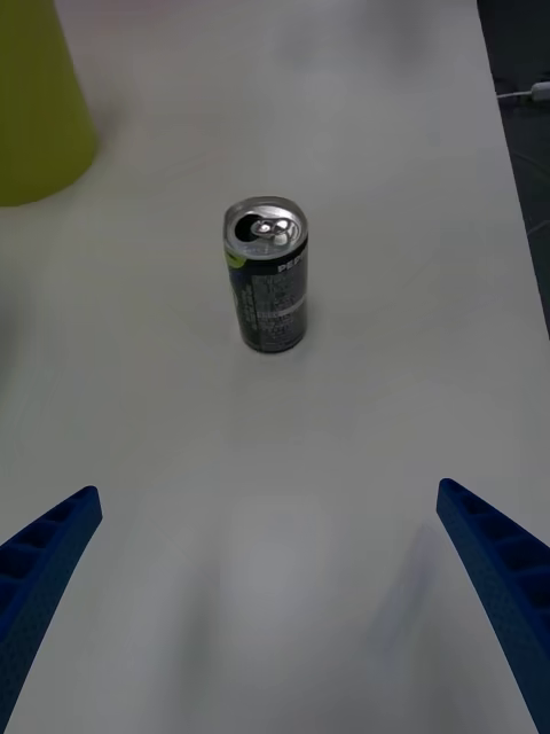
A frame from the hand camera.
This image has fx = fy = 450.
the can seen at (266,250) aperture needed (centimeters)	4.8
